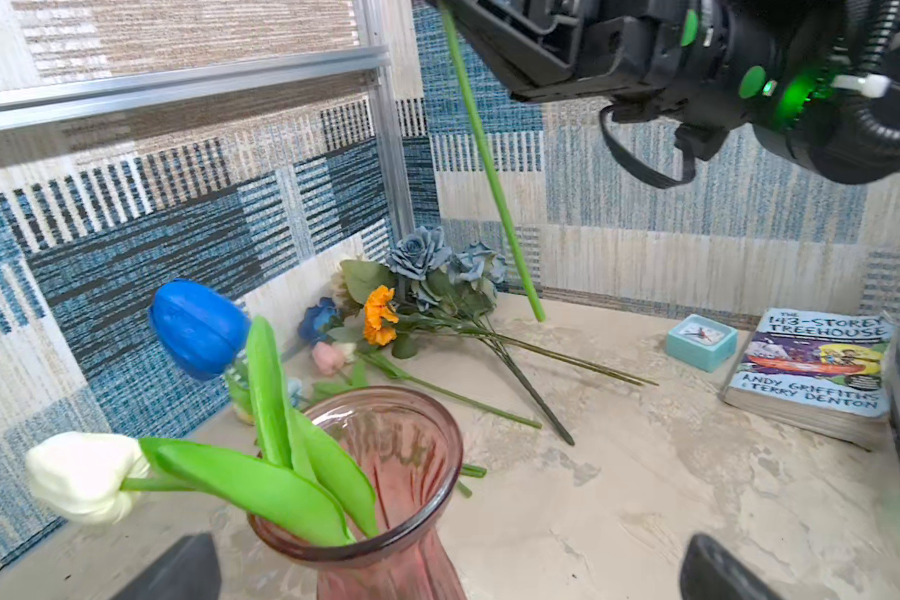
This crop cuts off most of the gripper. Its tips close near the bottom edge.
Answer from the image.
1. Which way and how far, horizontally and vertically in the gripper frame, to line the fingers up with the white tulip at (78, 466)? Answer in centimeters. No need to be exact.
The gripper should go 14 centimeters to the left and 6 centimeters down.
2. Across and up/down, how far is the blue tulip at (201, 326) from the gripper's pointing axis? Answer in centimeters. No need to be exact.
The sideways and vertical offset from the gripper's axis to the blue tulip at (201, 326) is 10 centimeters to the left and 2 centimeters down.
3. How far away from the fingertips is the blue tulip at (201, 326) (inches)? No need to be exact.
Roughly 6 inches.
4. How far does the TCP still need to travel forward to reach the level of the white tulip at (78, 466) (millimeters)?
That'd be 80 millimeters.
